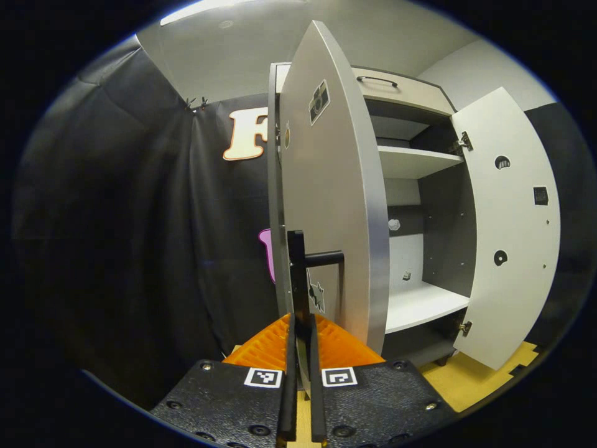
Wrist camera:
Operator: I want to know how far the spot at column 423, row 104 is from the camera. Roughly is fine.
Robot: 0.15 m from the camera.
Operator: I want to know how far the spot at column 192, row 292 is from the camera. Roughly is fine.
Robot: 0.30 m from the camera.
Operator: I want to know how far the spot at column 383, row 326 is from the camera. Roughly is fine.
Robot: 0.09 m from the camera.
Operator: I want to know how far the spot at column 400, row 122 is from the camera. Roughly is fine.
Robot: 0.21 m from the camera.
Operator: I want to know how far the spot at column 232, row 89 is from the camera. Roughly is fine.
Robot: 0.33 m from the camera.
